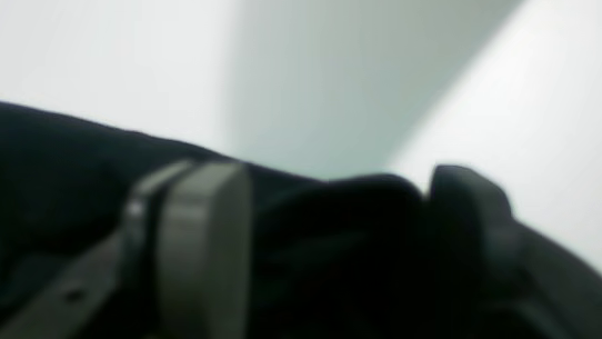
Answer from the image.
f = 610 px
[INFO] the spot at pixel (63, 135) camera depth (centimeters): 20
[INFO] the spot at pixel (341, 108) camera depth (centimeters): 24
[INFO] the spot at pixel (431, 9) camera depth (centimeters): 25
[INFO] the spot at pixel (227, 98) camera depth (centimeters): 24
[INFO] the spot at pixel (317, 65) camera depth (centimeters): 24
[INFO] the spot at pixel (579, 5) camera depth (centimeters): 24
